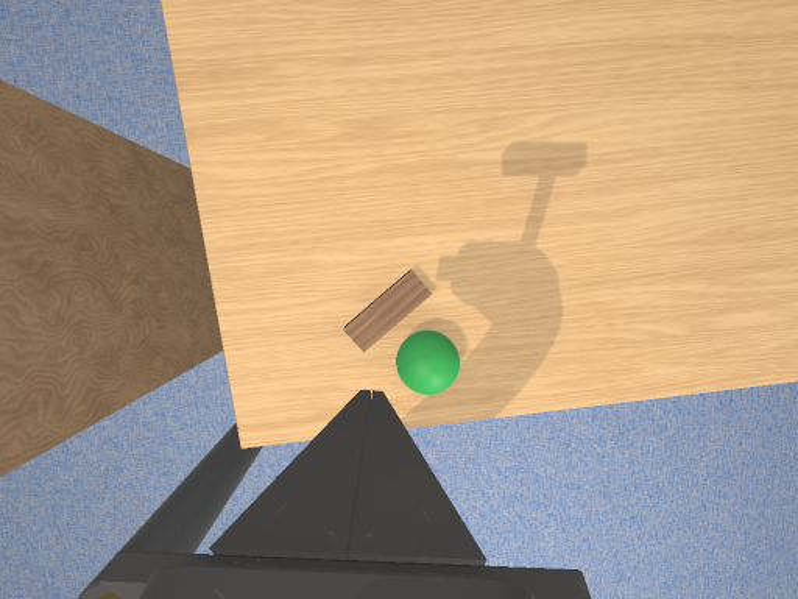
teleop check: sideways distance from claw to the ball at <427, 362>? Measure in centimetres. right by 3.5 centimetres
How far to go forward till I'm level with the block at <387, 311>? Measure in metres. 0.206 metres
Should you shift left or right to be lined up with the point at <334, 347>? left
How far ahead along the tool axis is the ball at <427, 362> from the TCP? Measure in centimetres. 14.9 centimetres
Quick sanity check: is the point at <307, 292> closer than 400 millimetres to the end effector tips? yes
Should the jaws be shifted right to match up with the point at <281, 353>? no
